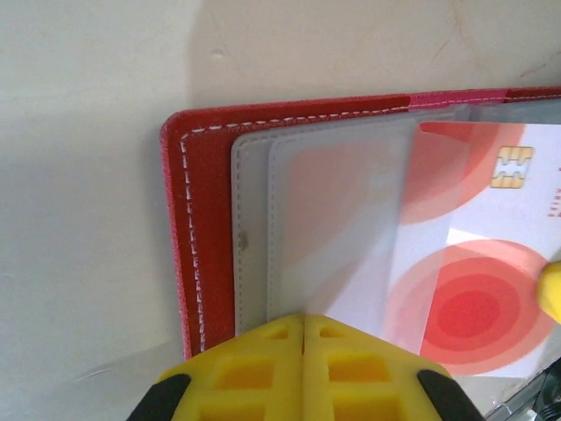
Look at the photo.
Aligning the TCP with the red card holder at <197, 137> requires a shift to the left.
